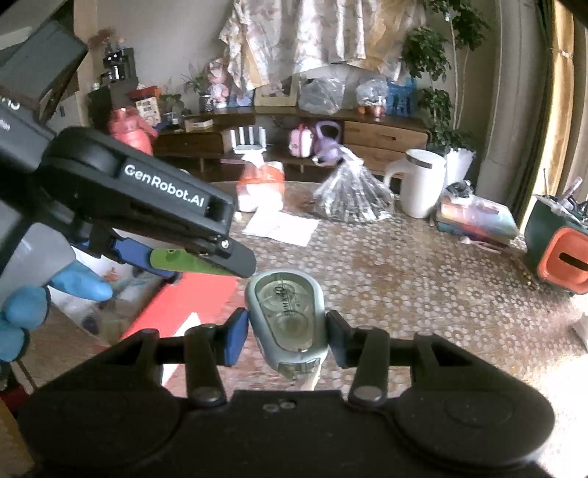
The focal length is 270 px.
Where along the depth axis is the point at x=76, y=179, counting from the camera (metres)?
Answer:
0.071 metres
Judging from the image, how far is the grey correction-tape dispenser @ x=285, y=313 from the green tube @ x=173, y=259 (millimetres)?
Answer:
98 millimetres
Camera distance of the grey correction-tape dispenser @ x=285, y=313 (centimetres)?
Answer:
13.7 centimetres
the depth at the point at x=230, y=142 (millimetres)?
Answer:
1856 millimetres
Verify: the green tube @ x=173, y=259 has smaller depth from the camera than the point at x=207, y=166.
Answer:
yep
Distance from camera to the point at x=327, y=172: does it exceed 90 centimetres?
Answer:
yep
